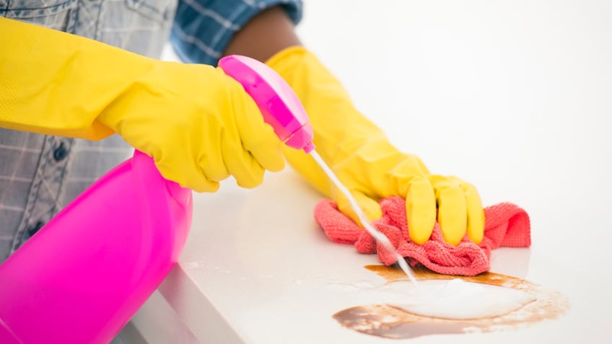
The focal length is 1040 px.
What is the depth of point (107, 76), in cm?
80.9
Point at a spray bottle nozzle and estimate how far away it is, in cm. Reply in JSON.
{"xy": [272, 99], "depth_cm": 80.2}
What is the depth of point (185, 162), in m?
0.800
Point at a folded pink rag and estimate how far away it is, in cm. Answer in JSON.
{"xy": [434, 249], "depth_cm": 85.7}
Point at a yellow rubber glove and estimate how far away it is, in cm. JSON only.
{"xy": [372, 159], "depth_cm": 95.3}
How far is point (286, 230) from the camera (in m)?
0.927
